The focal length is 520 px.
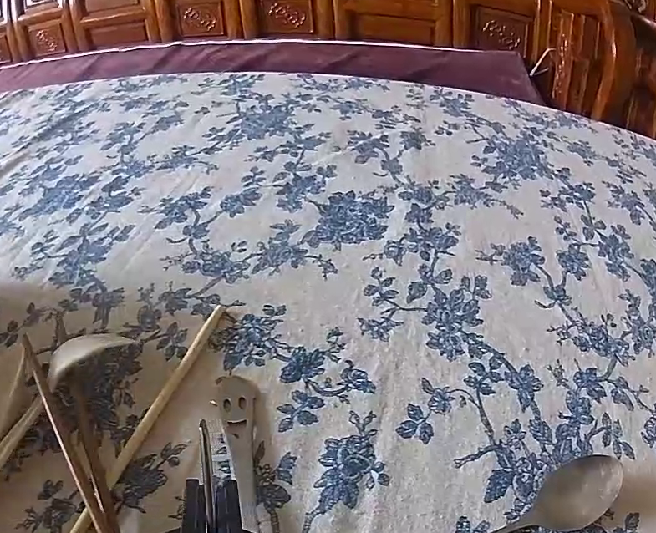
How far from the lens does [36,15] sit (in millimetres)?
1202

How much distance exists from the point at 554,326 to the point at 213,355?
187 mm

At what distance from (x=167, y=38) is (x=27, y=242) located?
1.05 metres

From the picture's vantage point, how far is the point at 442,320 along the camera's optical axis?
270 mm

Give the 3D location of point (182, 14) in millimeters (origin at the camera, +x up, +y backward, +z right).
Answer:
(651, -1156, -321)

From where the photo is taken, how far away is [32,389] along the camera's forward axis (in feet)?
0.74

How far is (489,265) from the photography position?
0.31 m

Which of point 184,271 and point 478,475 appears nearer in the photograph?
point 478,475

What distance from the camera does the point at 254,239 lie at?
31.9 cm

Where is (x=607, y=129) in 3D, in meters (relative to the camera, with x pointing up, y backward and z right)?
(0.165, -0.506, 0.319)

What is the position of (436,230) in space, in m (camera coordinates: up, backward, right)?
(0.025, -0.331, 0.071)

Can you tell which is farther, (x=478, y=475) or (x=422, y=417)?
(x=422, y=417)

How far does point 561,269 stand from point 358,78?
33.7 centimetres

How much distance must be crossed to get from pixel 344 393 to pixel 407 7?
41.75 inches

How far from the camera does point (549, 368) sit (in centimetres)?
24.7

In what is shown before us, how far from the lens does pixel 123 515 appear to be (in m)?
0.18

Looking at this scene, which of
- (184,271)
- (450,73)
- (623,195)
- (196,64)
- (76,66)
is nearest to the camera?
(184,271)

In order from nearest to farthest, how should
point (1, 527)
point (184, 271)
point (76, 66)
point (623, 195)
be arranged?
point (1, 527)
point (184, 271)
point (623, 195)
point (76, 66)

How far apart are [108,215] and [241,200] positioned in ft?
0.32

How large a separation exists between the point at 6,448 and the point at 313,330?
0.537ft

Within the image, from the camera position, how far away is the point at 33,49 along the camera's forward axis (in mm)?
1251

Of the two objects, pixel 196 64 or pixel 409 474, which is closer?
pixel 409 474

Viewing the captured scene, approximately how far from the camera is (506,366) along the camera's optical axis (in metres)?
0.25
